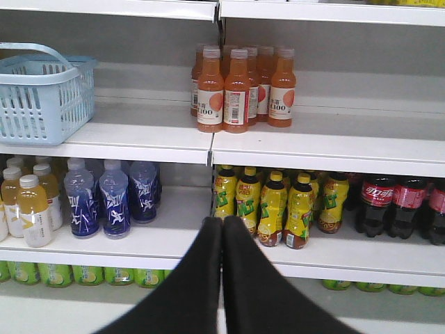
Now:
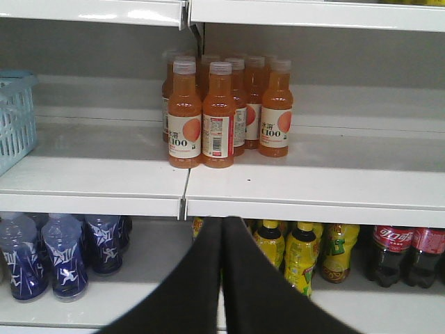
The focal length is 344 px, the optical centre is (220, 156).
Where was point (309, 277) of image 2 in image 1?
[307, 223]
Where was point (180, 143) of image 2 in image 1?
[207, 112]
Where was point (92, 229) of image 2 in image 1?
[135, 183]
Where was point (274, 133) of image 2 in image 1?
[281, 108]
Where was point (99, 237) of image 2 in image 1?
[140, 190]
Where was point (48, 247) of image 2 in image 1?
[103, 193]
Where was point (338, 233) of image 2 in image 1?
[332, 190]
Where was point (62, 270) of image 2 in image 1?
[113, 212]
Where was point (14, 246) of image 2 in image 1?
[77, 191]
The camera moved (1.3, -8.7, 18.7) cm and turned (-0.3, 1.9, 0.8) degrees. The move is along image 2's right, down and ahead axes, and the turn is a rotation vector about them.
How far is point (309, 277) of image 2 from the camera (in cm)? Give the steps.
Same point in image 1: (307, 223)
Lens distortion: small
With the camera's turn undone = (307, 223) rotated by (0.3, -1.9, -0.8) degrees = (296, 219)
Parallax in y = 219 - 277 = -58 px
Pixels from centre = 219 - 156 = 63 px
Depth = (focal length × move down - pixels from centre × move ahead) / parallax = (344 × (-8.7) - 63 × 18.7) / (-58) = (-2992.8 - 1178.1) / (-58) = -4170.9 / (-58) = 71.9 cm
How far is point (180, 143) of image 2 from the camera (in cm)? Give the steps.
Same point in image 1: (207, 112)
Lens distortion: small
With the camera's turn undone = (207, 112) rotated by (0.3, -1.9, -0.8) degrees = (195, 110)
Parallax in y = 110 - 143 = -33 px
Pixels from centre = 110 - 156 = -46 px
Depth = (focal length × move down - pixels from centre × move ahead) / parallax = (344 × (-8.7) - (-46) × 18.7) / (-33) = (-2992.8 - (-860.2)) / (-33) = -2132.6 / (-33) = 64.6 cm
